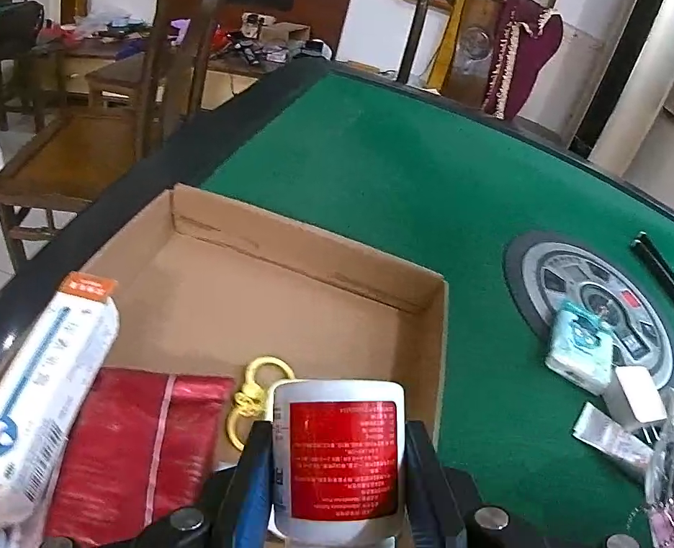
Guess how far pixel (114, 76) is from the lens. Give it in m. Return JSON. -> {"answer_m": 1.30}
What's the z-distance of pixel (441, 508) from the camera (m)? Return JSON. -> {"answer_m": 0.07}
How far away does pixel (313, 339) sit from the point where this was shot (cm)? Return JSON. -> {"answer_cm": 27}
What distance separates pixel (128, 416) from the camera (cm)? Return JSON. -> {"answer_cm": 18}
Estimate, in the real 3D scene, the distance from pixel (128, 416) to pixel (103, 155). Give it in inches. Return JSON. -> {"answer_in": 35}
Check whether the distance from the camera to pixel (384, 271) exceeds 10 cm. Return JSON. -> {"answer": true}
